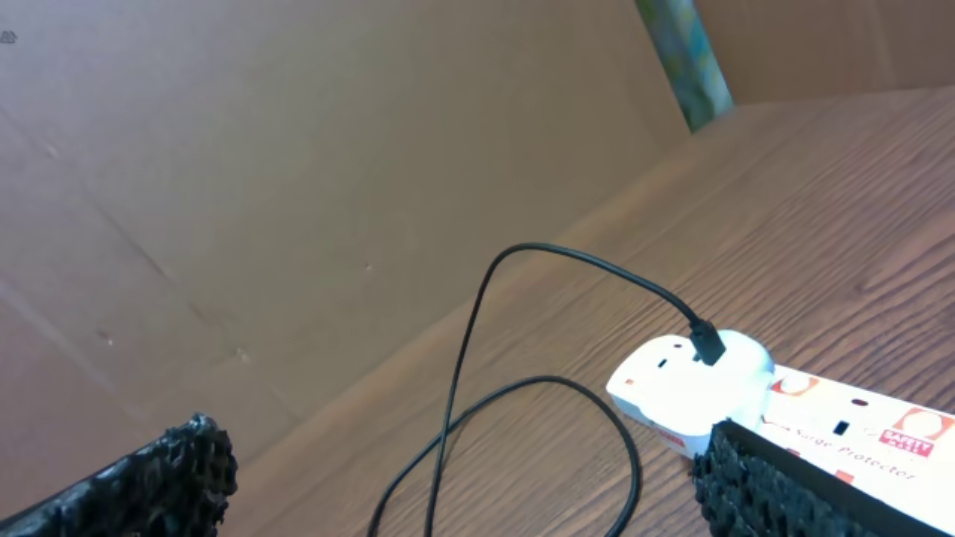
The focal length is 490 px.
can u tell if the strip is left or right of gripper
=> Right
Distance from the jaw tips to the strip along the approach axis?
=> 9.0 cm
